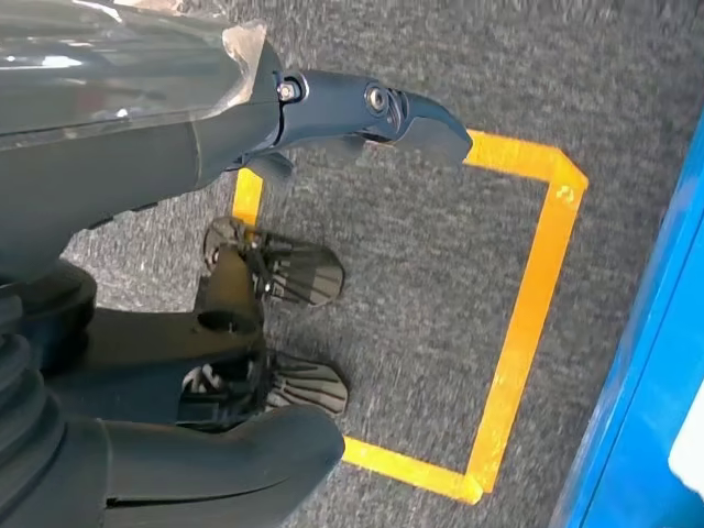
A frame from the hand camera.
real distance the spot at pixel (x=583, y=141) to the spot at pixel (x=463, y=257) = 0.112 m
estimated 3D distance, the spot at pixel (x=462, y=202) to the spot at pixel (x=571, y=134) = 0.084 m
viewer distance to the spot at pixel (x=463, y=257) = 0.352 m
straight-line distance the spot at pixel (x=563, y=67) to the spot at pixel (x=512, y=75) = 0.032 m
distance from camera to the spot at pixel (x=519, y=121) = 0.325 m
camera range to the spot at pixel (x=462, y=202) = 0.344 m
